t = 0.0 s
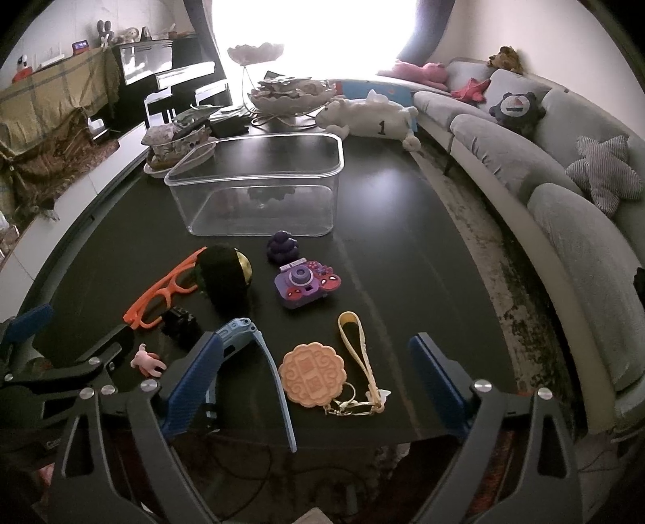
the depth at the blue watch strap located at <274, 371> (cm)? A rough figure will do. 18 centimetres.
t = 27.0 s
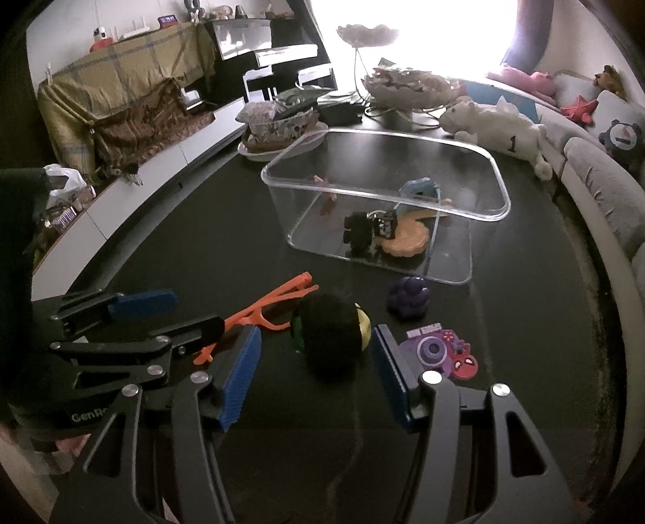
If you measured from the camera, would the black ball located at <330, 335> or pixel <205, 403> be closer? Pixel <205, 403>.
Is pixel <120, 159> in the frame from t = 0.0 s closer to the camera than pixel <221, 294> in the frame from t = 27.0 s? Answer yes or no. No.
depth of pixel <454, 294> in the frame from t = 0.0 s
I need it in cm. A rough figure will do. 26 centimetres.
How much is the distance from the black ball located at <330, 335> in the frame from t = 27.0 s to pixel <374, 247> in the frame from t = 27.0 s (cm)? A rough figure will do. 14 centimetres.
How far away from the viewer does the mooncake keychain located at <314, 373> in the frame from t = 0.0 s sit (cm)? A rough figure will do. 19 centimetres.
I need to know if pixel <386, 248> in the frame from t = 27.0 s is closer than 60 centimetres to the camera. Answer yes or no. Yes.
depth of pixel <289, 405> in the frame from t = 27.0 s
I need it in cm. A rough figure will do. 18 centimetres.
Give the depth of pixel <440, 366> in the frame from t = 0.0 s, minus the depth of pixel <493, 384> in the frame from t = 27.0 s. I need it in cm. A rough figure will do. -7 centimetres.
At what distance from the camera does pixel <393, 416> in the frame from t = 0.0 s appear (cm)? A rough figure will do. 17 centimetres.
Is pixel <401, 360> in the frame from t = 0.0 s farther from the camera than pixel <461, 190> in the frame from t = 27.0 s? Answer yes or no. No.
